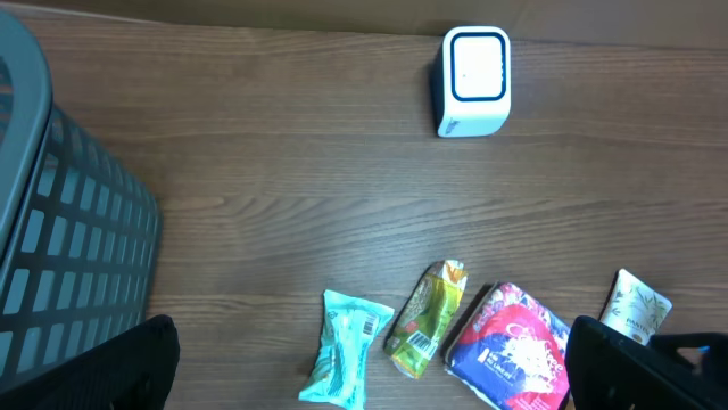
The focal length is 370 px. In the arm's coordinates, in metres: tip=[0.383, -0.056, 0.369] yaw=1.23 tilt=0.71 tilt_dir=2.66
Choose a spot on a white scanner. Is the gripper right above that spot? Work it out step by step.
White scanner: pixel (474, 80)
Spot straight below the gripper: (329, 306)
Error right in the image ≈ 0.174 m
Error up in the image ≈ 0.278 m
Image right, in the arm's axes = (cos(yaw), sin(yaw)) = (cos(1.23), sin(1.23)) = (0.334, 0.942)
Image up, in the arm's axes = (-sin(yaw), cos(yaw)) = (-0.942, 0.334)
Move = error right * image right + error up * image up = 0.174 * (0.334, 0.942) + 0.278 * (-0.942, 0.334) = (-0.204, 0.257) m
New position = tip + move = (0.383, -0.056) + (-0.204, 0.257) = (0.179, 0.201) m
Length of the move = sqrt((-0.204)^2 + 0.257^2) = 0.328 m
Lined up (within 0.02 m)? 0.328 >= 0.02, so no
